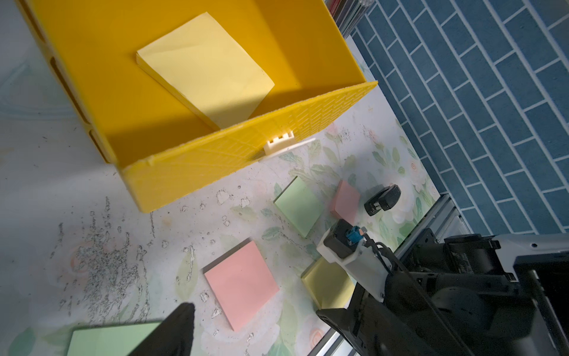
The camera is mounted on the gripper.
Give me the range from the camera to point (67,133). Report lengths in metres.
The camera is separated from point (67,133) by 0.236 metres.
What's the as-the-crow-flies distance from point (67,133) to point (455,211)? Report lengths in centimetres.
The actual distance between point (67,133) and point (455,211) is close to 91.4 centimetres.
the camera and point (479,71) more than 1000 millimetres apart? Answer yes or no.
no
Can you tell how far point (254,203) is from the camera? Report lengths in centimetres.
The distance between the lens and point (254,203) is 32.0 centimetres.
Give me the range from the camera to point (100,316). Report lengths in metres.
From where the picture was taken, point (100,316) is about 0.203 metres away.
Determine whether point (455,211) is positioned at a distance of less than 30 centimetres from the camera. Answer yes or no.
no
